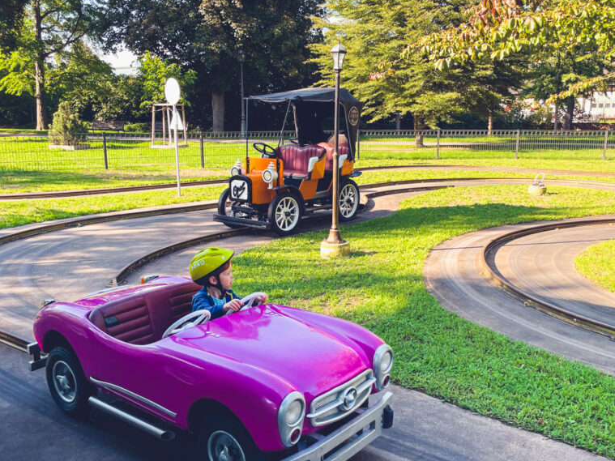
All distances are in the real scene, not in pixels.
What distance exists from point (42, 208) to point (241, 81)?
26763mm

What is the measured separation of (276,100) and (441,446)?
8948 millimetres

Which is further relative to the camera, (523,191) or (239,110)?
(239,110)

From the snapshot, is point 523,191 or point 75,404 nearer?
point 75,404

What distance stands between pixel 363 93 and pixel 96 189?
18097 mm

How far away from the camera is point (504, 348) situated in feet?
19.1

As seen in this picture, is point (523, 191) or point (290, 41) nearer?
point (523, 191)

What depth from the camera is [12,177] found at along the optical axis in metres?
18.8

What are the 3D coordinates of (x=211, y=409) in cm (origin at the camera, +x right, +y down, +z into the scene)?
(-62, 116, 364)

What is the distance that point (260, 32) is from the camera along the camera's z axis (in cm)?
3551

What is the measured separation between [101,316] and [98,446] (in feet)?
3.20

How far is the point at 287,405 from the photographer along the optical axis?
10.6 feet

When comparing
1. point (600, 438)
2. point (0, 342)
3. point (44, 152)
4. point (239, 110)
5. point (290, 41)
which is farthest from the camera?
point (239, 110)

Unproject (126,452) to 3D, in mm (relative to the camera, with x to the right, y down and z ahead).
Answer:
(-1343, 1653, 4214)

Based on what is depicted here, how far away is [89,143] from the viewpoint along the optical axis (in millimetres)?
25119

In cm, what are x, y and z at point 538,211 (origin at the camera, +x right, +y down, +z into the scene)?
(577, -48, 1396)

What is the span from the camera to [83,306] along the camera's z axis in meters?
4.62

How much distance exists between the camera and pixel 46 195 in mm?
15800

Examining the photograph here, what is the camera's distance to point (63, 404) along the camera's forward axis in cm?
471

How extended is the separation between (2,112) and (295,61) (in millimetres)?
27989

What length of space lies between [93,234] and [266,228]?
3.51m

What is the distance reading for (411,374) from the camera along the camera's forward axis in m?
5.24

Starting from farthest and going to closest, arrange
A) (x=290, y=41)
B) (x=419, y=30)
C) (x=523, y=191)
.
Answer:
1. (x=290, y=41)
2. (x=419, y=30)
3. (x=523, y=191)
